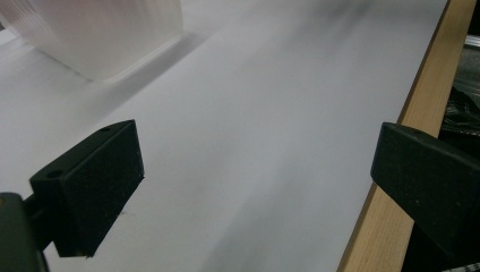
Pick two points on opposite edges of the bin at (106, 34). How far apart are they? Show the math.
True size: about 17.3 cm
Opposite edges: (26, 41), (177, 41)
Size in the image = 177 - 26 = 151 px
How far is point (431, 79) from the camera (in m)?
0.219
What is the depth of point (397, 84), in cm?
22.3
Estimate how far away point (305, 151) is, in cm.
18.3
